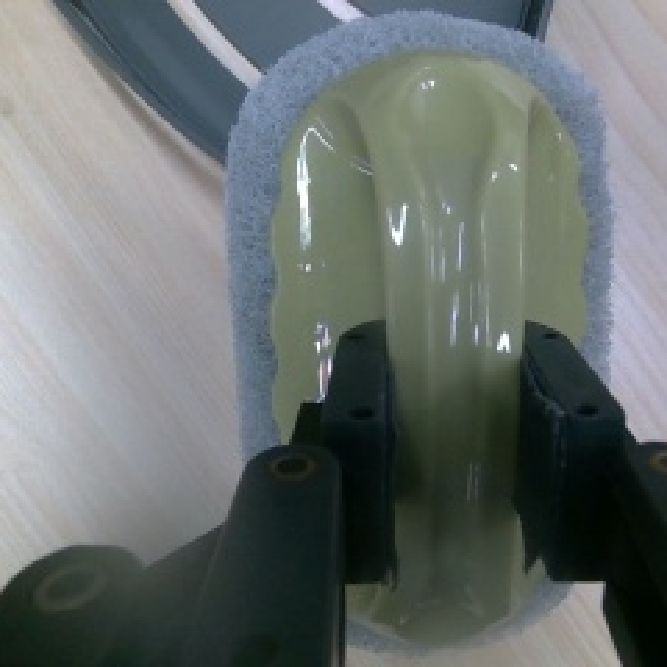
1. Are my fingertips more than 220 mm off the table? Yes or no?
no
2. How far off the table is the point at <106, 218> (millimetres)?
0
